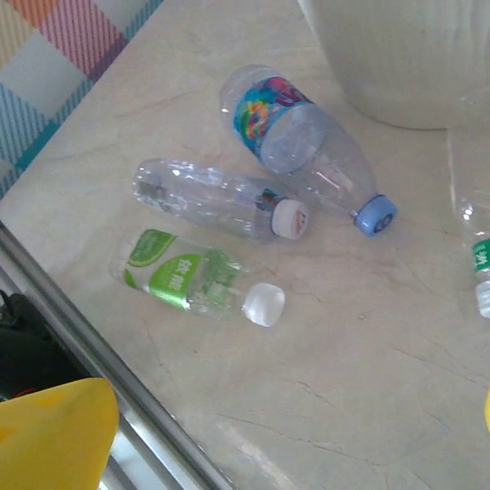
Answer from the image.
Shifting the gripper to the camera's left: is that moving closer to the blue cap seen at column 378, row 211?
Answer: no
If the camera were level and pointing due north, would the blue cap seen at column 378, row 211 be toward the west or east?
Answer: east
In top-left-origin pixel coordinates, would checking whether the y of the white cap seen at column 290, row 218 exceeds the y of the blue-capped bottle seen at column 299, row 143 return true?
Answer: yes
